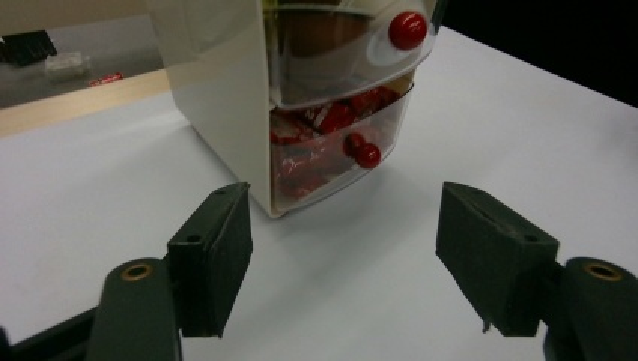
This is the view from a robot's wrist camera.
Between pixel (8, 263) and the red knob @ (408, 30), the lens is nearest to the red knob @ (408, 30).
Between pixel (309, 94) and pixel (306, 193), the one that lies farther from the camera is pixel (306, 193).
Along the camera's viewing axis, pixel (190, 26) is 190 millimeters out.
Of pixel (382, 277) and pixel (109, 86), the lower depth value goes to pixel (382, 277).
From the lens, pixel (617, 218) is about 267 millimeters away.
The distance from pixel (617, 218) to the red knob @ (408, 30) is 256 millimeters.
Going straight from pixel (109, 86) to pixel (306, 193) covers 320 millimeters.
